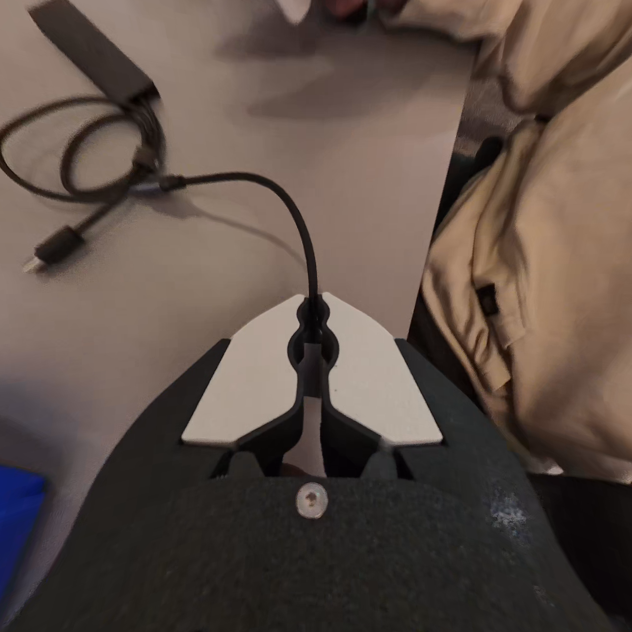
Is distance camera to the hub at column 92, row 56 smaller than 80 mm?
No
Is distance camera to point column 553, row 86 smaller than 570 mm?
Yes
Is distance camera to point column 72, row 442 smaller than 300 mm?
Yes
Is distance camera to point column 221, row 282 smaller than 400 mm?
Yes
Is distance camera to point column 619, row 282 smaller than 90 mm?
No
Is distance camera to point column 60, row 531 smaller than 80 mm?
No
